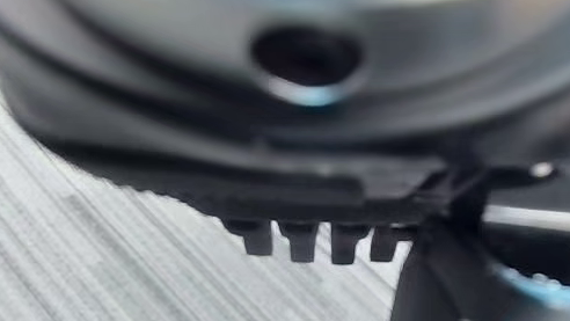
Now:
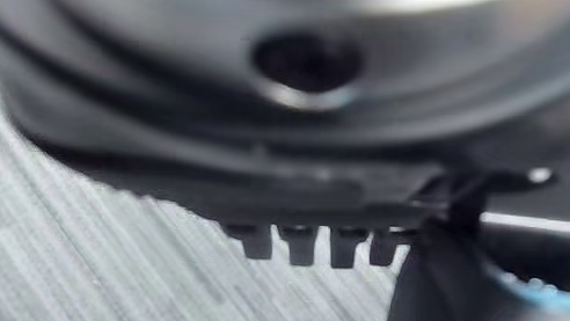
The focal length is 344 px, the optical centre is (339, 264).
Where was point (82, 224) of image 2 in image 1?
out of view
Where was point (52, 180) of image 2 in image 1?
[49, 276]
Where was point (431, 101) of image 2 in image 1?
moved
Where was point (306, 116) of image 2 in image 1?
moved
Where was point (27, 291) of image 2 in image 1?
out of view
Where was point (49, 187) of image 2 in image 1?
[46, 284]
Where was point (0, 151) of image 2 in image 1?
out of view
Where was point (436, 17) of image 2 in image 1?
moved
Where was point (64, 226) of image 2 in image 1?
out of view
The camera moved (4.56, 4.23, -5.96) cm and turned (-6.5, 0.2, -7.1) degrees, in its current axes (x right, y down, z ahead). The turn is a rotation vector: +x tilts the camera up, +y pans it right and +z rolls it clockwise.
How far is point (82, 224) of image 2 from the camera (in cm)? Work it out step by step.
In image 1: out of view, so can't triangulate
Estimated depth ≈ 51.7 cm
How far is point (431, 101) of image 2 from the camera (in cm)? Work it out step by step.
In image 1: it moved, so can't triangulate
Estimated depth ≈ 4.3 cm
